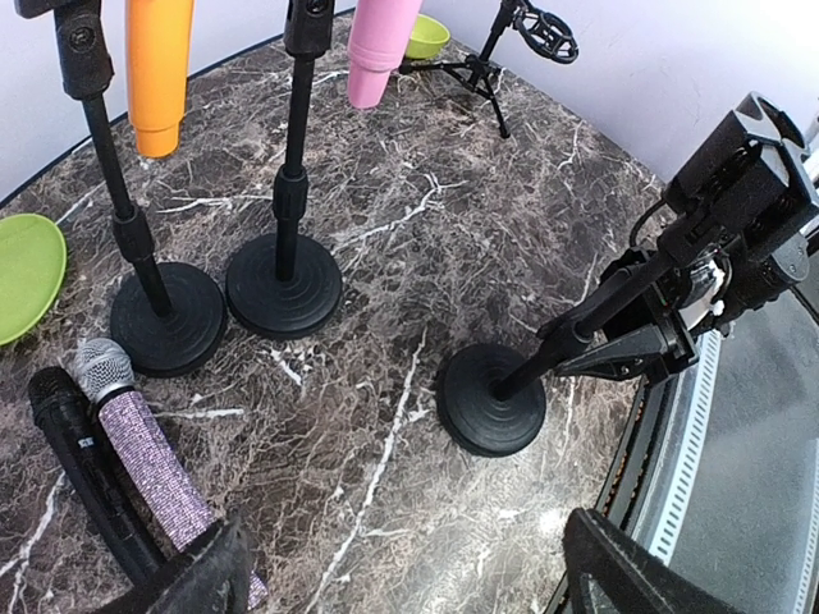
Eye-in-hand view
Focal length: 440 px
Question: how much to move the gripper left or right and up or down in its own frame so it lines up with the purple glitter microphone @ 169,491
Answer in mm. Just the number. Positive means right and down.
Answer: [-164, 136]

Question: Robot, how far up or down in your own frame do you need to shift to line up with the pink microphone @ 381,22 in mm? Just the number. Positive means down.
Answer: -143

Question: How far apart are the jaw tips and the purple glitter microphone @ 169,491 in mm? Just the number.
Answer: 246

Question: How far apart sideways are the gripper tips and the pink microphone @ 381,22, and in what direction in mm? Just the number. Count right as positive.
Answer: -12

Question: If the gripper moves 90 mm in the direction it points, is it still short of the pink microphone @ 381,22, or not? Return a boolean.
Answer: true

